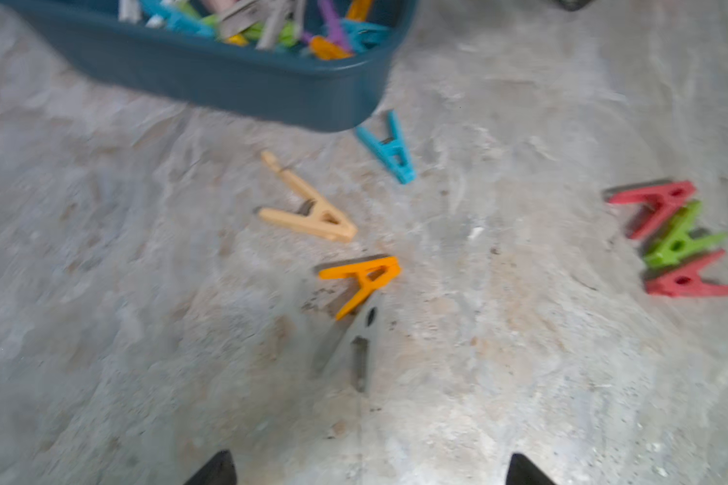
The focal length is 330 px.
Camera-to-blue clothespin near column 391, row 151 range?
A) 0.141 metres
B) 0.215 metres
B

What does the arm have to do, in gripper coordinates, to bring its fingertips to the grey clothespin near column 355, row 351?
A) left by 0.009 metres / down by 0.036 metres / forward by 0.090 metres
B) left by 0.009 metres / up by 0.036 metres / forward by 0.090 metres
A

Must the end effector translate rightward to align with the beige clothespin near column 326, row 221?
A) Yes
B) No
B

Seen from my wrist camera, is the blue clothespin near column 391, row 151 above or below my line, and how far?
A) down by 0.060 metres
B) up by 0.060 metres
B

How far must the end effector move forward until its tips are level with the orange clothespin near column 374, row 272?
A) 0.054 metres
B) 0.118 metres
B

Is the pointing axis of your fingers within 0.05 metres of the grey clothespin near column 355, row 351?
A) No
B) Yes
B

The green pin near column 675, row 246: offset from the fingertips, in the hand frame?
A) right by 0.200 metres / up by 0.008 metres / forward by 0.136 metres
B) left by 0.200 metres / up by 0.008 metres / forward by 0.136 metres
A

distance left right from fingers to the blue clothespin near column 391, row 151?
right by 0.014 metres

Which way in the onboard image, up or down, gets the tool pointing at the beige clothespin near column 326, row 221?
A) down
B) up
B

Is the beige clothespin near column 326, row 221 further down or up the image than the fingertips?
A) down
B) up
B

